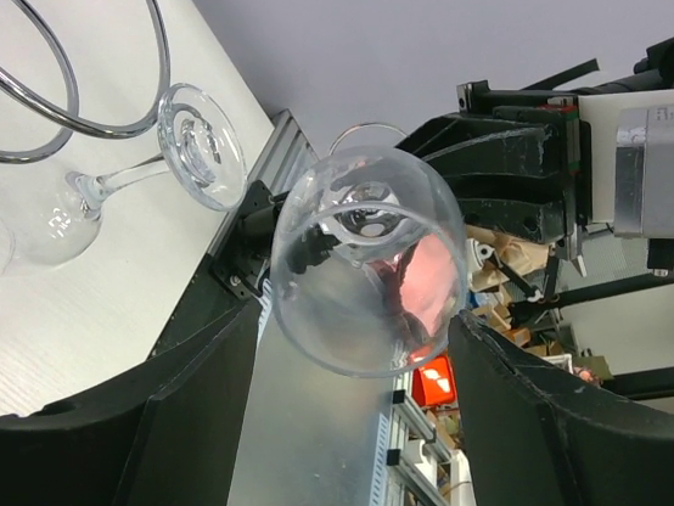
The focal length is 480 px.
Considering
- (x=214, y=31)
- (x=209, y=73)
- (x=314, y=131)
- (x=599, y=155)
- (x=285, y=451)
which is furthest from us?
(x=314, y=131)

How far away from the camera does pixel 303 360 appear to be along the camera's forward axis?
698 mm

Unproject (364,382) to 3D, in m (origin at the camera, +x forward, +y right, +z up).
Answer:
(0.848, 0.049, -0.232)

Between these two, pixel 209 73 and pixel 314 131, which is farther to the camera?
pixel 314 131

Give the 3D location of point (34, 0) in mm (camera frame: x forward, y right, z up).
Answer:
(465, -292, 244)

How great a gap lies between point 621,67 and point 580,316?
13.738 ft

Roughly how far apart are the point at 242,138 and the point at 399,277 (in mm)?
618

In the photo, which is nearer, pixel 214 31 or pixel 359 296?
pixel 359 296

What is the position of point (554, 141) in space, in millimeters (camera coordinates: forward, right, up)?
(205, 95, 49)

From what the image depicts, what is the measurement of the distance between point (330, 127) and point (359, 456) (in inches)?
22.71

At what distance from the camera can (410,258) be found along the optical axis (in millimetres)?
153

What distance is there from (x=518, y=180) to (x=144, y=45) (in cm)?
53.1

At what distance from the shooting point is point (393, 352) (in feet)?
0.49

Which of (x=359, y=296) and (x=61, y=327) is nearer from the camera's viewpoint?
(x=359, y=296)

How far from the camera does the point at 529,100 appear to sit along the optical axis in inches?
9.19

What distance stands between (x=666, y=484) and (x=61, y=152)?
1.665 ft

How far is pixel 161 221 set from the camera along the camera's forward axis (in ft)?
1.75

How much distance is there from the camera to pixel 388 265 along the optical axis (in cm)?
15.5

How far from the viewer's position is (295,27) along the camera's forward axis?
764mm

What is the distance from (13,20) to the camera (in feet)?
1.45

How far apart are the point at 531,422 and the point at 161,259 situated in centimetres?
49.3

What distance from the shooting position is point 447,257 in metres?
0.14

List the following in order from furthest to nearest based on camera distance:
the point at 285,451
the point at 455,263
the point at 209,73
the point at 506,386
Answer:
the point at 209,73
the point at 285,451
the point at 455,263
the point at 506,386
